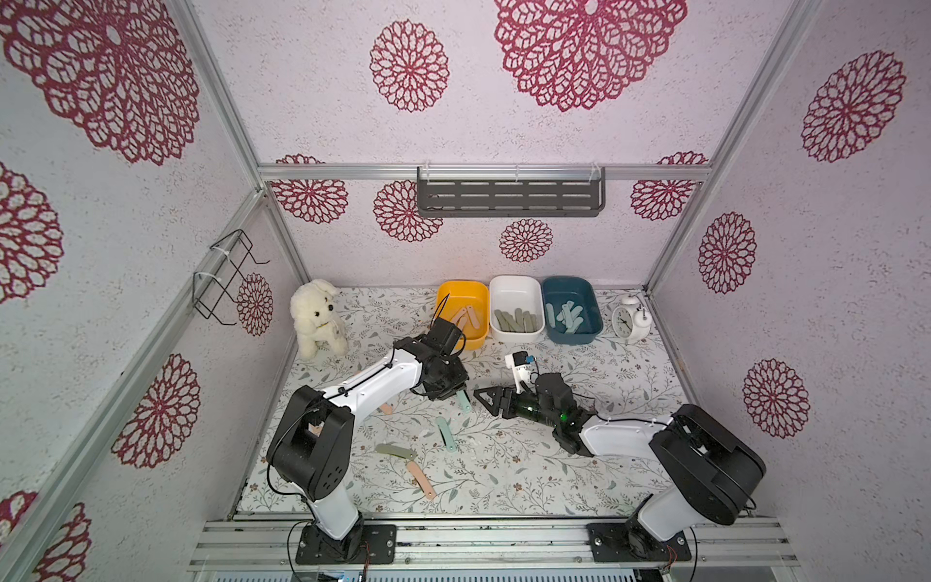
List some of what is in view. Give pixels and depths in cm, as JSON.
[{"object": "dark teal storage box", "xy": [557, 291], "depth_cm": 119.0}, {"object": "white plush dog toy", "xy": [317, 326], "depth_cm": 96.5}, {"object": "white storage box", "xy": [513, 306], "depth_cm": 117.1}, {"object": "white alarm clock", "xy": [631, 321], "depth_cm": 101.7}]
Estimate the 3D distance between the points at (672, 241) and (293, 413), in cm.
113.9
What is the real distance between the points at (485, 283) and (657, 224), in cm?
55.1
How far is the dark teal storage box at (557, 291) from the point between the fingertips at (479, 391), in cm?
50.6
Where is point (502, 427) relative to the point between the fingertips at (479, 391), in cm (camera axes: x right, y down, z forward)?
6.0, 10.7, 7.1
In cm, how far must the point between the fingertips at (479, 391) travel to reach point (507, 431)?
15.0
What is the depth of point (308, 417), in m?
0.515
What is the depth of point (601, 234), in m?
1.126
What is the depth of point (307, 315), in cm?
92.7
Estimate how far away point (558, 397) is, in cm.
67.9
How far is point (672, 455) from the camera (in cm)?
47.2
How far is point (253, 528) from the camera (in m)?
0.790
